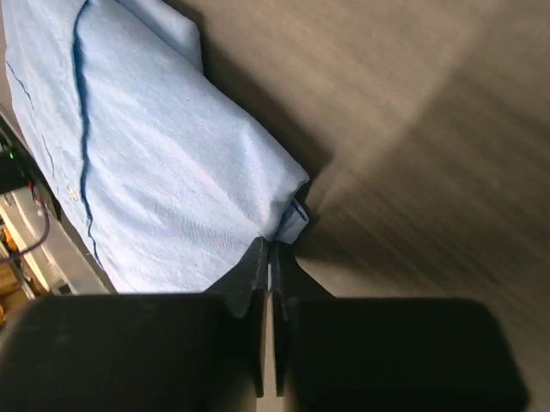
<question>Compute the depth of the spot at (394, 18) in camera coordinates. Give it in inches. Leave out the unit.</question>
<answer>3.2</answer>
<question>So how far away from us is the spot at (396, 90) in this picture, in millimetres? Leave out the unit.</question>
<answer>89</answer>
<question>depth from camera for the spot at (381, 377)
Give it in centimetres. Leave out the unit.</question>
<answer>3.0</answer>
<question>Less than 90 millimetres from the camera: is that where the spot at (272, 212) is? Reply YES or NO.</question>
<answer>NO.</answer>
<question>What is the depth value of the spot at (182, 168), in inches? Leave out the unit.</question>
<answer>5.9</answer>
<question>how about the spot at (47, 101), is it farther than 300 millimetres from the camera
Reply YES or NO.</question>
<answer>NO.</answer>
